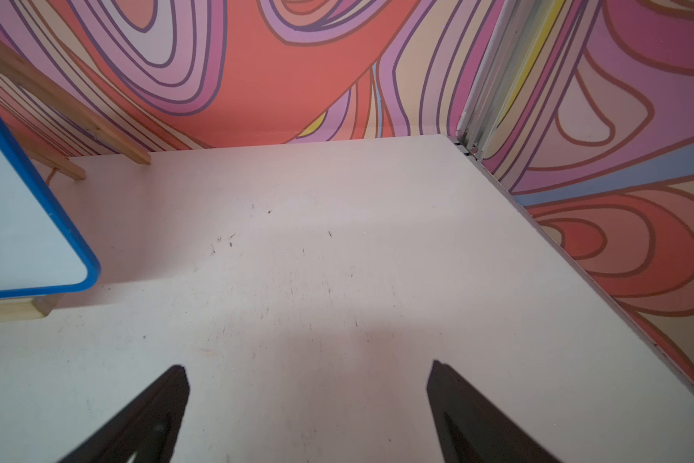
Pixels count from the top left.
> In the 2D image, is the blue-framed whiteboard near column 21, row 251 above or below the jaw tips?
above
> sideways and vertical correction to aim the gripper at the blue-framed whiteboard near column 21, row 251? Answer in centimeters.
17.4 centimeters to the left / 0.9 centimeters up
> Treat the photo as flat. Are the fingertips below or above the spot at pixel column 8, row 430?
above
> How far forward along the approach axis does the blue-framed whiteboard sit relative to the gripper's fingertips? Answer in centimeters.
6.8 centimeters
